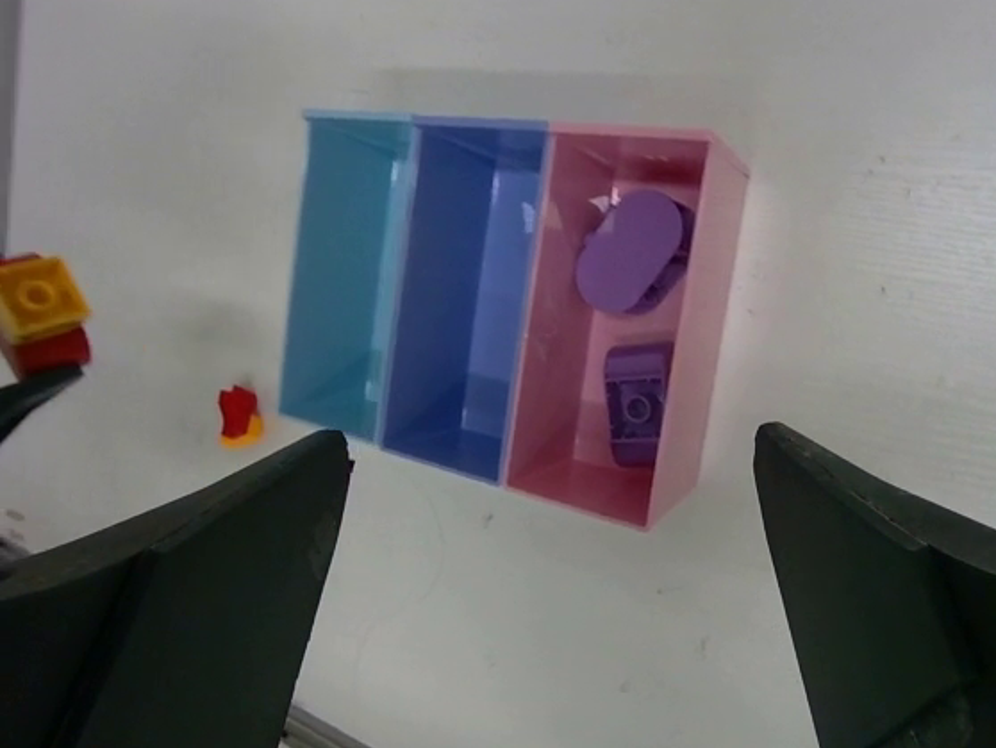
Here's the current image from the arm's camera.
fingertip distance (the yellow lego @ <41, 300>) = 30.3 cm
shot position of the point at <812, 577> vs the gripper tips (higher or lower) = lower
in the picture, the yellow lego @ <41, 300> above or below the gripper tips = above
